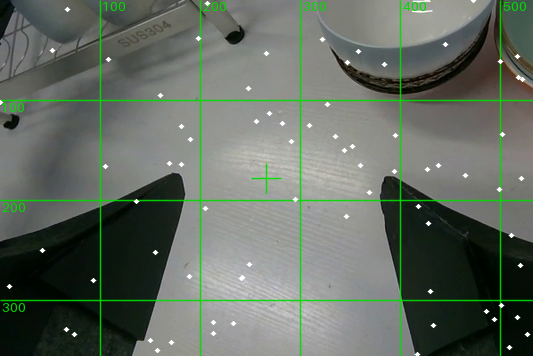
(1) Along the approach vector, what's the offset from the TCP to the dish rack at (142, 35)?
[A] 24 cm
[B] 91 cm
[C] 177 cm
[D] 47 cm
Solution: [A]
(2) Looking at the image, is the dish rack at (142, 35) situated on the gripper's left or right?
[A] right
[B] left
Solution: [B]
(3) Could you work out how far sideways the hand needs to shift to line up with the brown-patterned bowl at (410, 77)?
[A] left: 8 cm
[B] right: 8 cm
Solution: [B]
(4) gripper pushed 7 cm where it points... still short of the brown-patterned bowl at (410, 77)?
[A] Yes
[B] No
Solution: [A]
